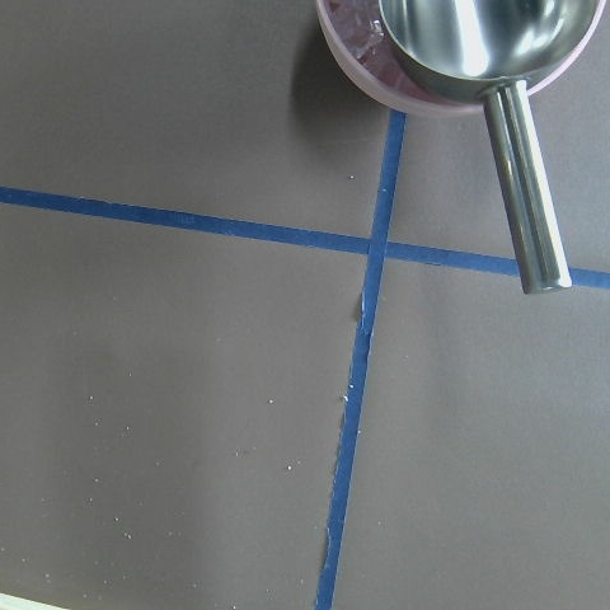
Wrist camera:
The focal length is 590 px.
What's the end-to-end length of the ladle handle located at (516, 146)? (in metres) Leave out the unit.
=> 0.095
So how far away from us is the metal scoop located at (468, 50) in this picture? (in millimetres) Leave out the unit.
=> 279
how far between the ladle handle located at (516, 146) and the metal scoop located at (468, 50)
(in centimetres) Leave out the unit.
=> 5.6
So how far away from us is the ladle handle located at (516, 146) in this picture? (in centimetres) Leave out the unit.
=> 26.0
